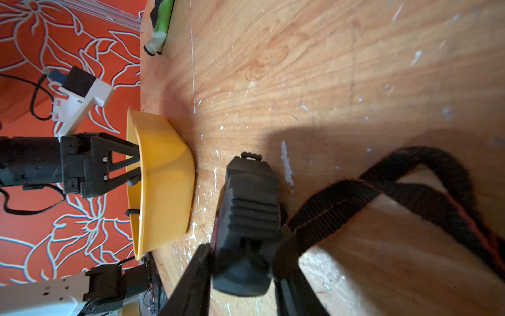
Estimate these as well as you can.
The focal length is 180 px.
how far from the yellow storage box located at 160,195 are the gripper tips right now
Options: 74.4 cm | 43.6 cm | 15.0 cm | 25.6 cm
15.0 cm
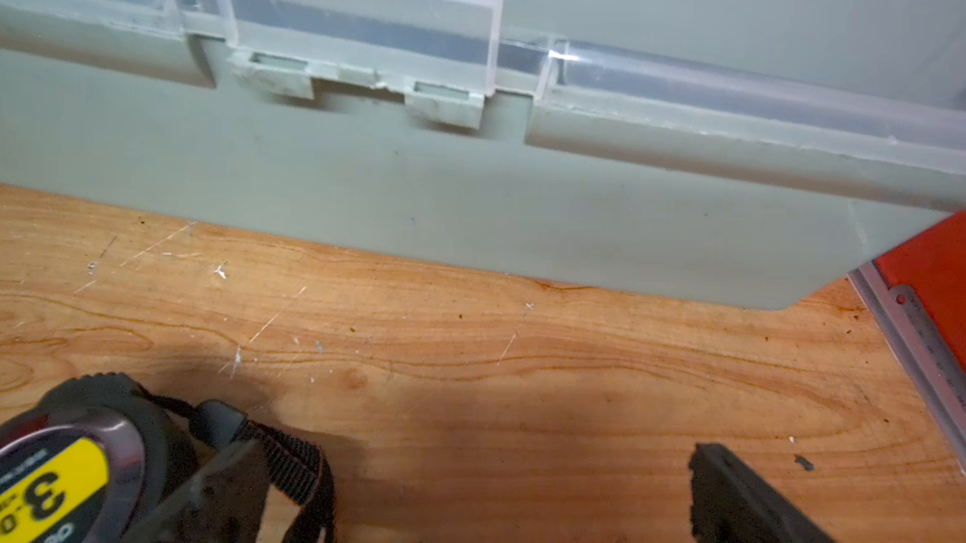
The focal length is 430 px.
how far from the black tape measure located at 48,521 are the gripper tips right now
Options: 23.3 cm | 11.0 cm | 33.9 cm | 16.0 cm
11.0 cm
